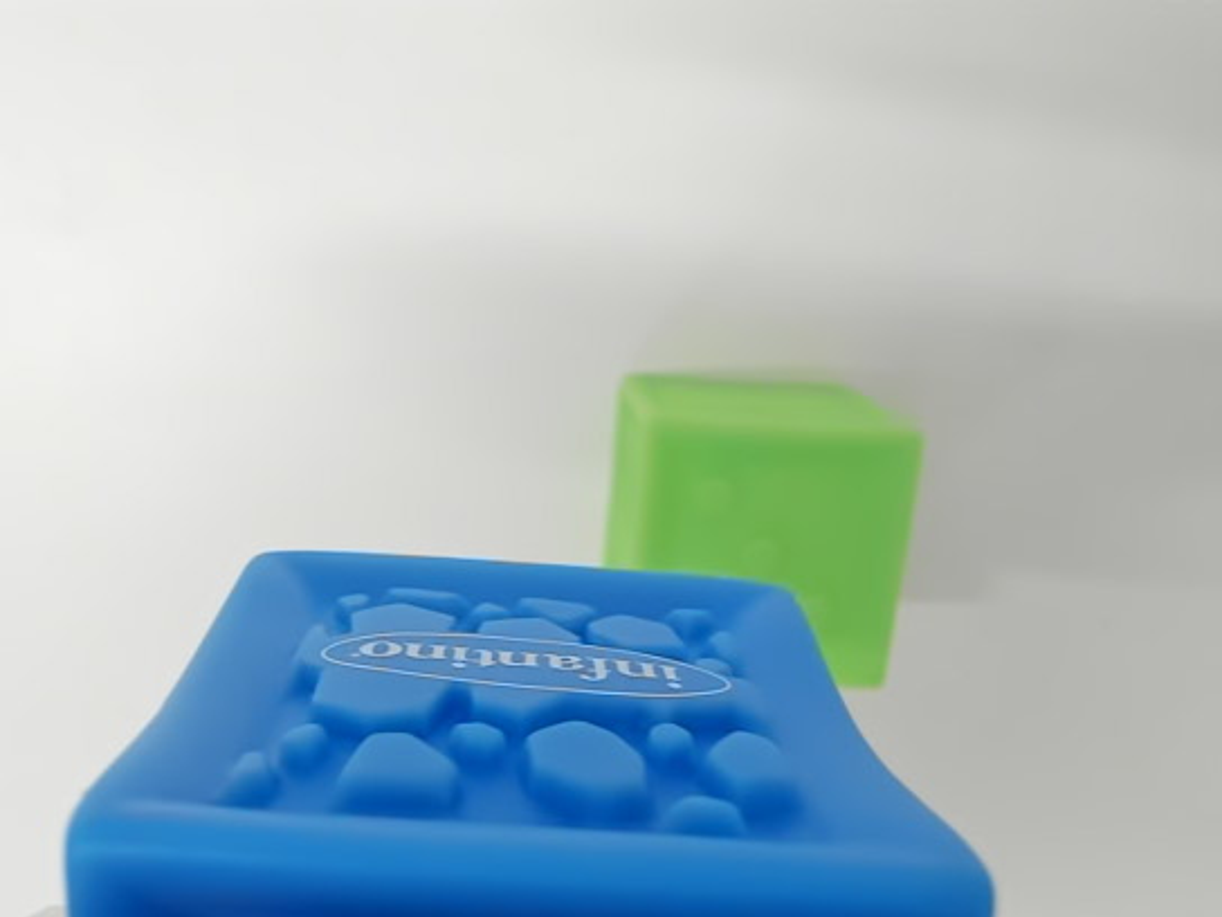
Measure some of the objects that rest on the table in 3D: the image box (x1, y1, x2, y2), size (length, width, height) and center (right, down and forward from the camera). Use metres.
- green block: [604, 375, 921, 686]; [0.055, 0.052, 0.053]; [0.027, 0.011, 0.247] m

